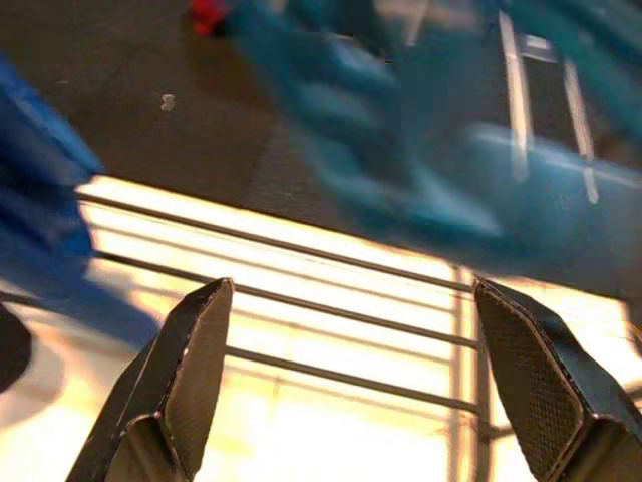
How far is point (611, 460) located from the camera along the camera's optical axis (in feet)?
0.23

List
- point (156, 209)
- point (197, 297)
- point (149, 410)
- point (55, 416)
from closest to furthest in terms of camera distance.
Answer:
point (149, 410) → point (197, 297) → point (55, 416) → point (156, 209)

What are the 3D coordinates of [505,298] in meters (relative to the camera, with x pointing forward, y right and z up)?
(0.097, 0.044, -0.015)

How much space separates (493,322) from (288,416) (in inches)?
24.49

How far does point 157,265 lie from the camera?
2.477 feet

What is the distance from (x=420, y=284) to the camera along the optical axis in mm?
836

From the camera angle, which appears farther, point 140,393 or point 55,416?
point 55,416

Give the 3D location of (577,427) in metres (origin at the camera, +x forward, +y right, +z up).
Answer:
(0.068, 0.043, -0.032)

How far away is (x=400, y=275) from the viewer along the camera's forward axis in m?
0.83

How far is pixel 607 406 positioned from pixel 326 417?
0.66 metres

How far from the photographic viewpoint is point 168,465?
0.07 meters

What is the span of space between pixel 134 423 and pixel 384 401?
69.2cm

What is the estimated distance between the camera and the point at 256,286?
2.528ft

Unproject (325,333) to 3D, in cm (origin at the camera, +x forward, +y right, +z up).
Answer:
(74.6, 1.1, -17.7)

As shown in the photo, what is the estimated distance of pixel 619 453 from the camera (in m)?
0.07

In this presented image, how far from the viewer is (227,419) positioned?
2.095 feet

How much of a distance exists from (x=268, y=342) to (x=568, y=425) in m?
0.68

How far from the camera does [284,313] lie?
751 millimetres

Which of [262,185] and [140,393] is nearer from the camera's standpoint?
[140,393]

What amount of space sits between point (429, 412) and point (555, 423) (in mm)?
698

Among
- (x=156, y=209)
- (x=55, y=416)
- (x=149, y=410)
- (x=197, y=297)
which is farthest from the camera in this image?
(x=156, y=209)

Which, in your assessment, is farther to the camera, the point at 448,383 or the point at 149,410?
the point at 448,383
